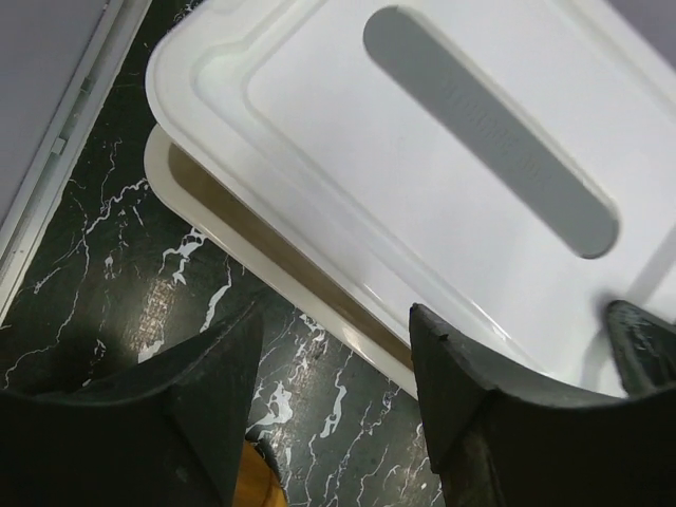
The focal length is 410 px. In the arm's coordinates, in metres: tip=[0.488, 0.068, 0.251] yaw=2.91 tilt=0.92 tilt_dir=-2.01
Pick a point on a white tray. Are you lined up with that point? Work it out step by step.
White tray: at (397, 243)
Going straight down, the gripper lands at: (294, 294)
Offset right in the image ≈ 0.038 m
Offset up in the image ≈ 0.026 m
Image right, in the arm's axes = (cos(yaw), sin(yaw)) = (cos(2.91), sin(2.91)) = (-0.973, 0.230)
Image up, in the arm's axes = (-sin(yaw), cos(yaw)) = (-0.230, -0.973)
Move = offset right × image right + offset up × image up = 0.038 × (-0.973, 0.230) + 0.026 × (-0.230, -0.973) = (-0.043, -0.017) m
New position = tip + move = (0.488, 0.068) + (-0.043, -0.017) = (0.445, 0.051) m
Length of the move = √((-0.043)² + (-0.017)²) = 0.046 m
Lined up (within 0.02 m)? 0.046 ≥ 0.02, so no
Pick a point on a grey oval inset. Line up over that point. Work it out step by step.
Grey oval inset: at (399, 44)
Going straight down, the gripper lands at: (294, 294)
Offset right in the image ≈ 0.037 m
Offset up in the image ≈ 0.119 m
Image right, in the arm's axes = (cos(yaw), sin(yaw)) = (cos(2.91), sin(2.91)) = (-0.973, 0.230)
Image up, in the arm's axes = (-sin(yaw), cos(yaw)) = (-0.230, -0.973)
Move = offset right × image right + offset up × image up = 0.037 × (-0.973, 0.230) + 0.119 × (-0.230, -0.973) = (-0.063, -0.107) m
New position = tip + move = (0.488, 0.068) + (-0.063, -0.107) = (0.425, -0.039) m
Length of the move = √((-0.063)² + (-0.107)²) = 0.124 m
Already lined up (within 0.02 m)? 0.124 ≥ 0.02, so no
